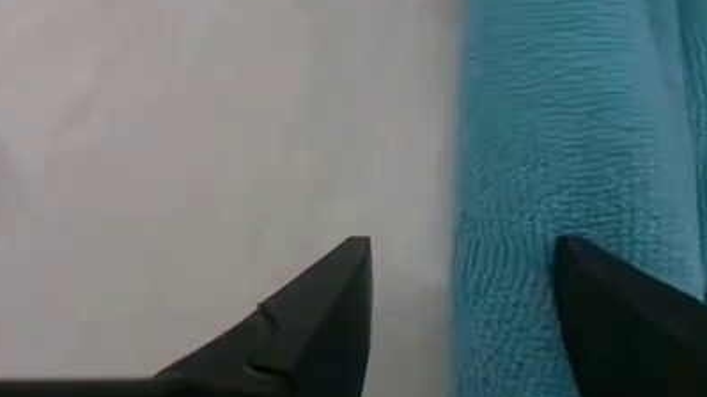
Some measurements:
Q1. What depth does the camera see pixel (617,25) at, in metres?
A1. 0.111

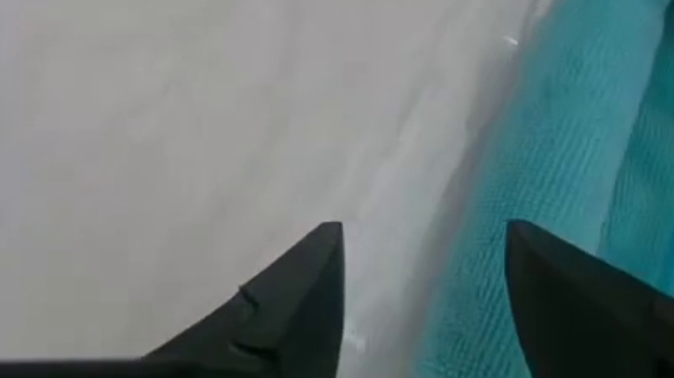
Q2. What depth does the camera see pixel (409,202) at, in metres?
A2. 0.180

